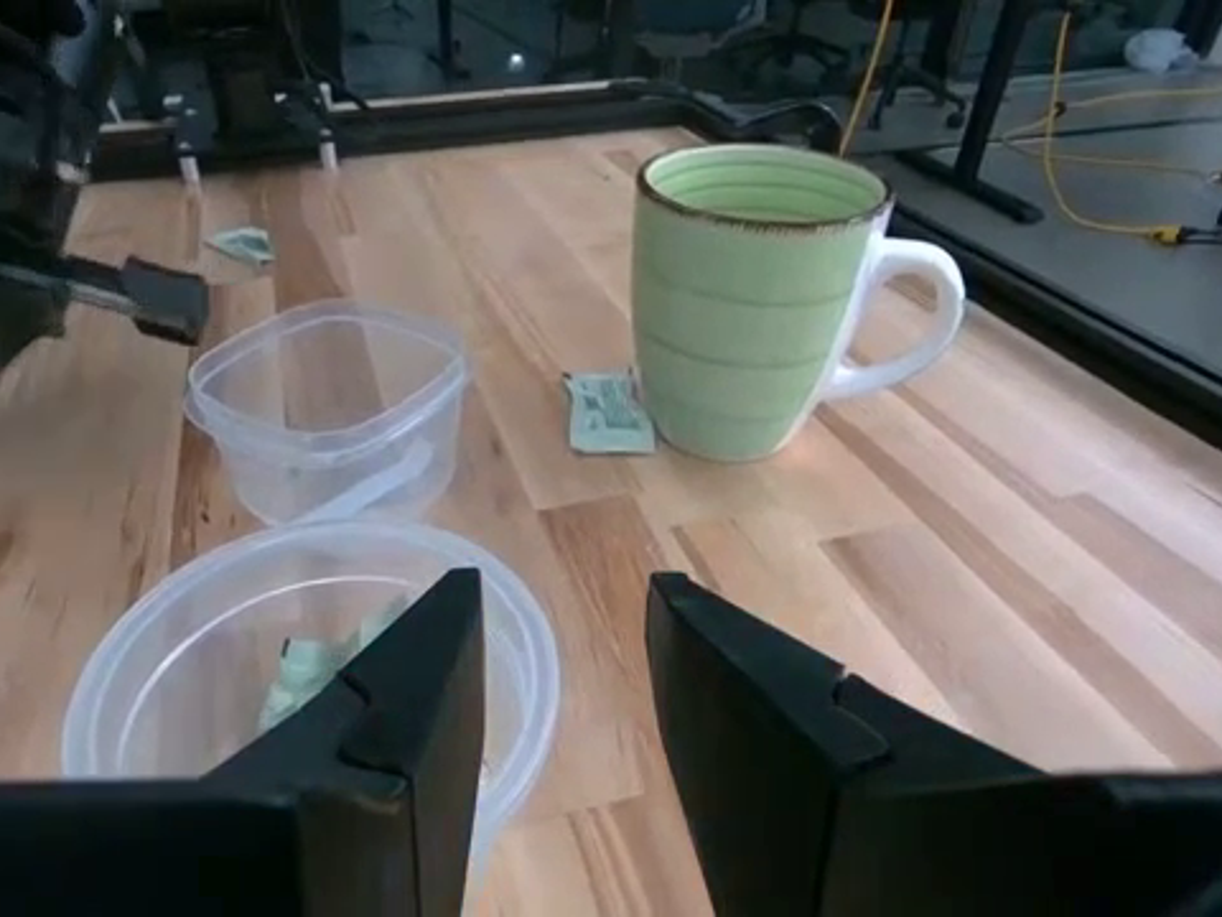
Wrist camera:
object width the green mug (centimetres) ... 11.5
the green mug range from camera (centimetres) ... 26.2
